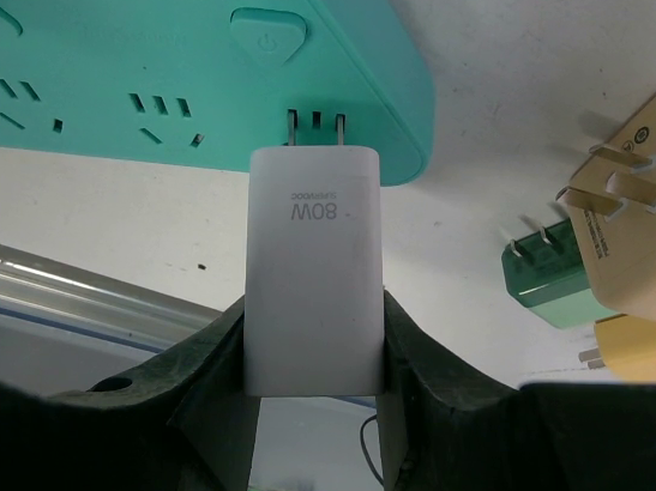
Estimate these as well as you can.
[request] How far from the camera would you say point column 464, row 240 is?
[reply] 212 millimeters
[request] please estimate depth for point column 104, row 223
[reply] 229 millimeters
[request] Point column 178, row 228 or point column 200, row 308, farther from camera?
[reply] Point column 200, row 308
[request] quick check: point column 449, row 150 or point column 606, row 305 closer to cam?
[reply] Point column 606, row 305
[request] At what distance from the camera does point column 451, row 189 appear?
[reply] 188 millimeters
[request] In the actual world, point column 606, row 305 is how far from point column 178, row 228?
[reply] 180 millimeters
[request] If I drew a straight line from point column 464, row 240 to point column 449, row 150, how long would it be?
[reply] 55 millimeters
